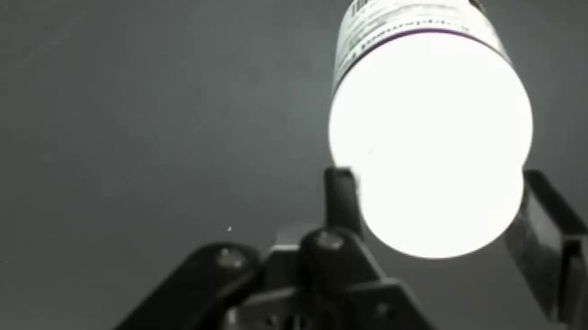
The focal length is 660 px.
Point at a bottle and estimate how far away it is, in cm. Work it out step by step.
Position in the image: (431, 97)
Endpoints: (334, 164), (514, 69)
Size in the image = √((514 − 334)² + (164 − 69)²) = 204 px
Physical size ≈ 5.3 cm
Distance = focal length × physical size ÷ size in the image = 660 × 5.3 ÷ 204 = 17.1 cm
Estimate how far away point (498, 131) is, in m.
0.16
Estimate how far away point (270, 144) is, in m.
0.34
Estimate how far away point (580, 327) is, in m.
0.13
